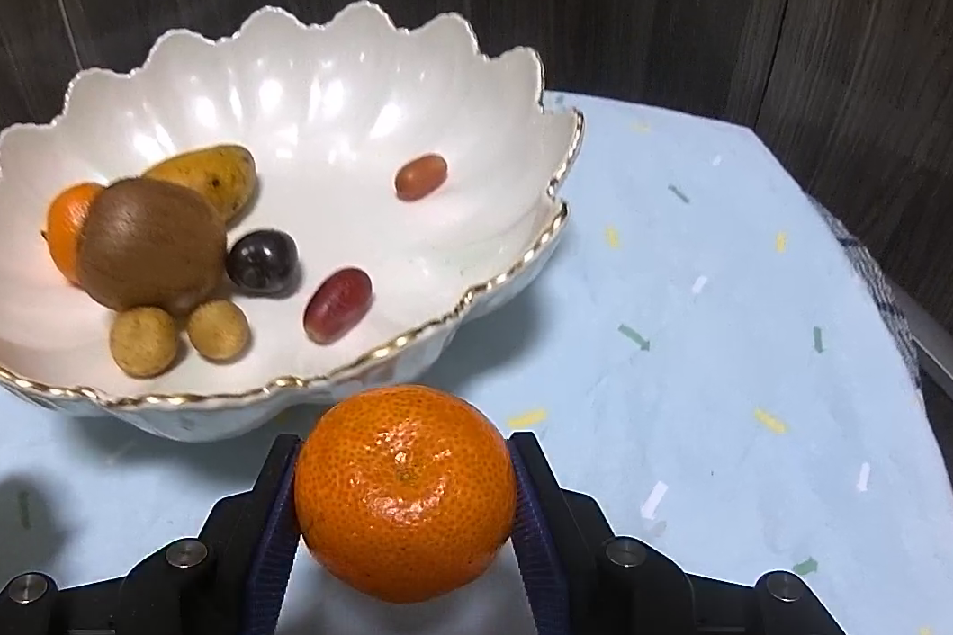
**Shifting my gaze from the kiwi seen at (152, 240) to the small orange seen at (402, 476) in this shot, do my eyes move right or left?**
right

**If the photo is rotated 180 degrees, on which side of the kiwi does the small orange seen at (402, 476) appear, left or right?**
left

**Which of the small orange seen at (402, 476) or the kiwi would a ball rolled straight from the camera at constant speed take longer to hit, if aimed at each in turn?**
the kiwi

**Which side should I shove the white scalloped bowl seen at (332, 106) from, right or left, so it slides out of the frame across the closer side edge?**
right

